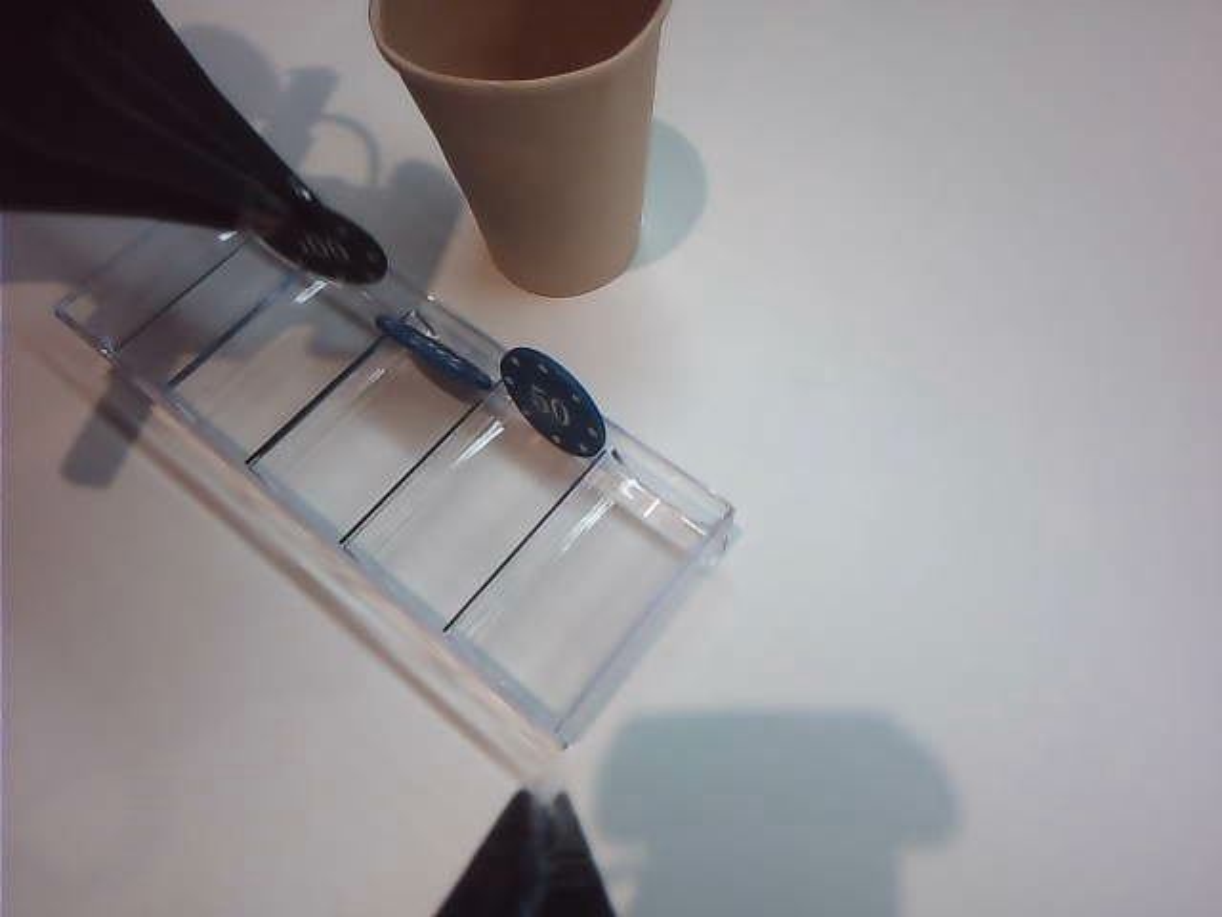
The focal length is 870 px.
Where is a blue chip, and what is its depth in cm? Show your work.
Pixel: (541, 386)
Endpoints: (506, 355), (601, 449)
Size in pixels = √((601 − 506)² + (449 − 355)²) = 134 px
Real size ≈ 3.7 cm
Distance = focal length × real size ÷ size in pixels = 870 × 3.7 ÷ 134 = 24.0 cm
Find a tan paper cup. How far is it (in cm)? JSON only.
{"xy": [531, 90], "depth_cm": 20.9}
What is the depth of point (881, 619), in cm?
23.6
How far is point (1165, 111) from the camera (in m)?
0.31
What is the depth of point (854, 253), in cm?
29.2
